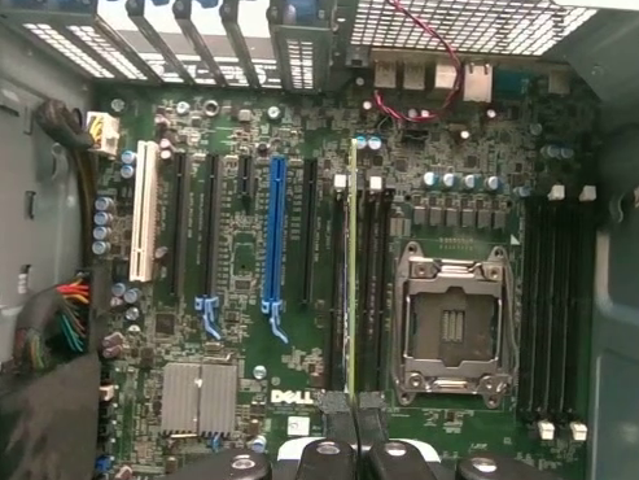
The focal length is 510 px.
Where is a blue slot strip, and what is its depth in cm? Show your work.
Pixel: (270, 302)
Opposite edges: (273, 157), (275, 335)
Span in pixels = √((275 - 273)² + (335 - 157)²) = 178 px
Actual span ≈ 10.9 cm
Depth = focal length · actual span / span in pixels = 510 · 10.9 / 178 = 31.2 cm
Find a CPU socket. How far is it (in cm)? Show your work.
Pixel: (451, 328)
Opposite edges: (451, 393), (455, 260)
Span in pixels = √((455 - 451)² + (393 - 260)²) = 133 px
Actual span ≈ 8.4 cm
Depth = focal length · actual span / span in pixels = 510 · 8.4 / 133 = 32.2 cm
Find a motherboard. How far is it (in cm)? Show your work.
Pixel: (302, 247)
Opposite edges: (113, 277), (585, 274)
Span in pixels = √((585 - 113)² + (277 - 274)²) = 472 px
Actual span ≈ 30.1 cm
Depth = focal length · actual span / span in pixels = 510 · 30.1 / 472 = 32.5 cm
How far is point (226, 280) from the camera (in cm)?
32.4
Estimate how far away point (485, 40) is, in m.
0.28
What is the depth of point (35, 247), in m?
0.27
